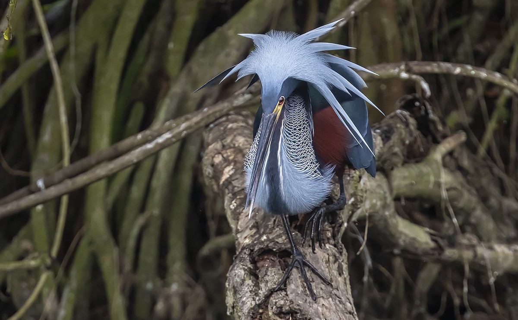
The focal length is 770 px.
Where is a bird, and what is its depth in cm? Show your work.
Position in the image: (302, 131)
Edges: (302, 36), (312, 299)
Size in pixels = √((312 - 302)² + (299 - 36)²) = 263 px
Physical size ≈ 32.0 cm
Depth = focal length · physical size / size in pixels = 770 · 32.0 / 263 = 93.7 cm
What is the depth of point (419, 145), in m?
1.300
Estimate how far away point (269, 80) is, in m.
0.862
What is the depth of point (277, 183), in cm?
92.2
